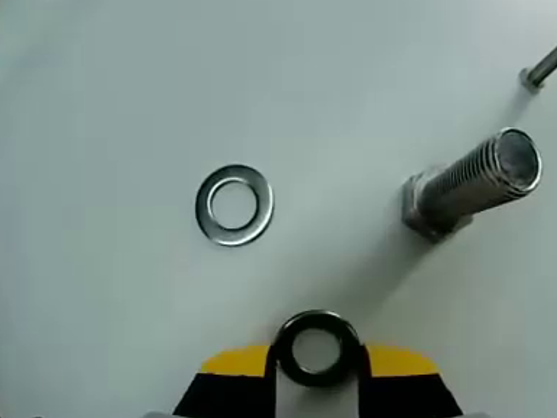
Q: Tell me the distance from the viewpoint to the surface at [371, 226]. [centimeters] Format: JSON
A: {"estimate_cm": 12.7}
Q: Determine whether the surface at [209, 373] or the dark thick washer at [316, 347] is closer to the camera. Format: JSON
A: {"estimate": "surface at [209, 373]"}
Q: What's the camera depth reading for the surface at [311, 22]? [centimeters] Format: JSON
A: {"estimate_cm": 14.9}
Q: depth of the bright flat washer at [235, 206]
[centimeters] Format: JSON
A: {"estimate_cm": 13.6}
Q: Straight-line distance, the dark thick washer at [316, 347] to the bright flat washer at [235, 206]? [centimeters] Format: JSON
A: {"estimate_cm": 7.1}
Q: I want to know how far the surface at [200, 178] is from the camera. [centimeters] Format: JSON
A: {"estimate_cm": 14.0}
